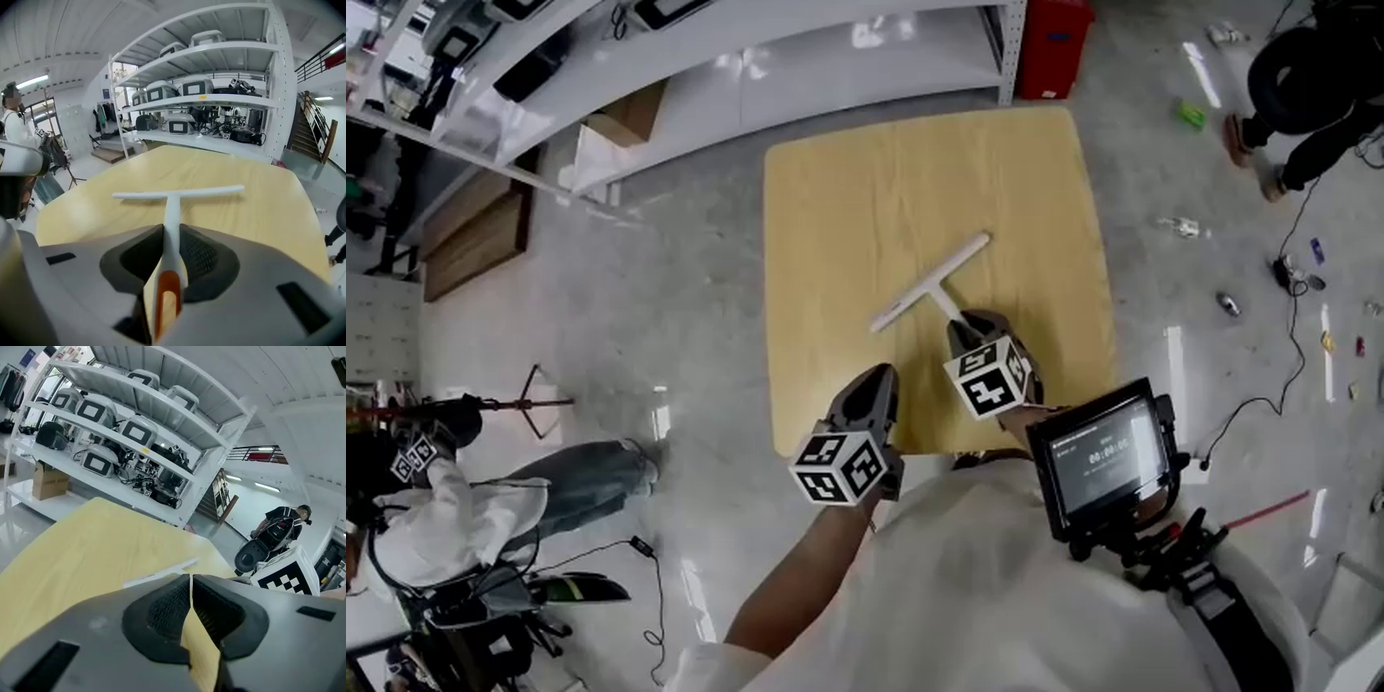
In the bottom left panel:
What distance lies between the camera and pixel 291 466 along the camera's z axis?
167.0cm

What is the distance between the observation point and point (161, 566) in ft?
0.94

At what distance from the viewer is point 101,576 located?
7.34 inches

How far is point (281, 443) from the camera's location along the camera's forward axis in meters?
1.37

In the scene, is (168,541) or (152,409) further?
(152,409)

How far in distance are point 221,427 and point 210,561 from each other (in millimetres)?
1655

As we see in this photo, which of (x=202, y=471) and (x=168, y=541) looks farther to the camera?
(x=202, y=471)

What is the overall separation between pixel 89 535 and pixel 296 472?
3481 millimetres

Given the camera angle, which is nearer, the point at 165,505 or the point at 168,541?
the point at 168,541

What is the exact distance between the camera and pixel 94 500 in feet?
1.36

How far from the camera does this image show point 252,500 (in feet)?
13.38

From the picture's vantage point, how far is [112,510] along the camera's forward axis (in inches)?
16.61

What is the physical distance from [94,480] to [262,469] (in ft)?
15.36

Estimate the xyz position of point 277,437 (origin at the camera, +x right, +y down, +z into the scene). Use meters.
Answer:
(1.785, -1.451, 1.326)

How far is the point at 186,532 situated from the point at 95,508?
41.0 cm

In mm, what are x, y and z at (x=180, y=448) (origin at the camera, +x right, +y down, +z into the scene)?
(54, -677, 1034)

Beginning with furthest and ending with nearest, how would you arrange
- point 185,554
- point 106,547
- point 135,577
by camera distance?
point 185,554
point 106,547
point 135,577

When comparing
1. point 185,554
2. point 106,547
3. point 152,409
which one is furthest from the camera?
point 152,409

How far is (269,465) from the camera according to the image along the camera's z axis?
2.78 m

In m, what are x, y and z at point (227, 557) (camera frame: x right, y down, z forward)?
(1.128, 0.815, 2.240)

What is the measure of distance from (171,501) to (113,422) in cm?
96.8

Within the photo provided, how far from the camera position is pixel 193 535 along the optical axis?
0.59 m

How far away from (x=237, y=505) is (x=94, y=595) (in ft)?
17.75
